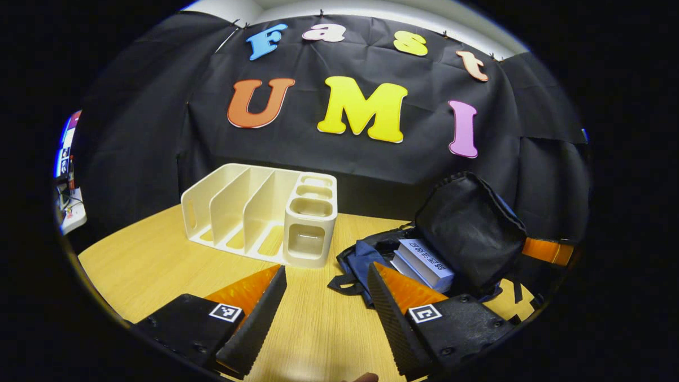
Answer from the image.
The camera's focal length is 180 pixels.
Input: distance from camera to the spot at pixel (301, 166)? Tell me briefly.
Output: 0.682 metres or so.
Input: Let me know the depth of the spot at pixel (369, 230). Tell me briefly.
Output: Around 0.580 metres.
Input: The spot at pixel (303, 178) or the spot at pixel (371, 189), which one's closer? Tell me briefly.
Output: The spot at pixel (303, 178) is closer to the camera.
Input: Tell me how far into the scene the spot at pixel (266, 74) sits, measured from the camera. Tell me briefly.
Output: 0.590 metres or so.
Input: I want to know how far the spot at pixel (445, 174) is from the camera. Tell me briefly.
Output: Close to 0.645 metres.
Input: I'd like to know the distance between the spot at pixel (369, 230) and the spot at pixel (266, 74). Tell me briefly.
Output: Best guess: 0.857 metres.
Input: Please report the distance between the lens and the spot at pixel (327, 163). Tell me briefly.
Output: Roughly 0.682 metres from the viewpoint.
